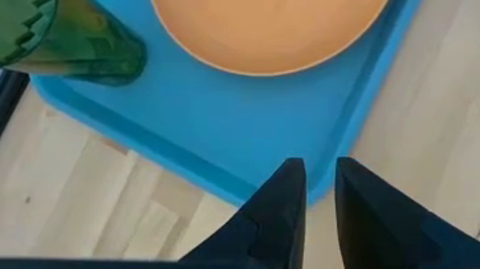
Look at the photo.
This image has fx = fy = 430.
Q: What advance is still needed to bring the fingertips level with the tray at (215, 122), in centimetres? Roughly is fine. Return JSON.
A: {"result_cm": 30}
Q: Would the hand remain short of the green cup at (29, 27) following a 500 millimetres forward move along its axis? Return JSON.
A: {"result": false}
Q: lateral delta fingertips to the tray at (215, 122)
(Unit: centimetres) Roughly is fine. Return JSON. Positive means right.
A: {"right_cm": -7}
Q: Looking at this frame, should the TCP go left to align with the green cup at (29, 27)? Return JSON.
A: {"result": true}
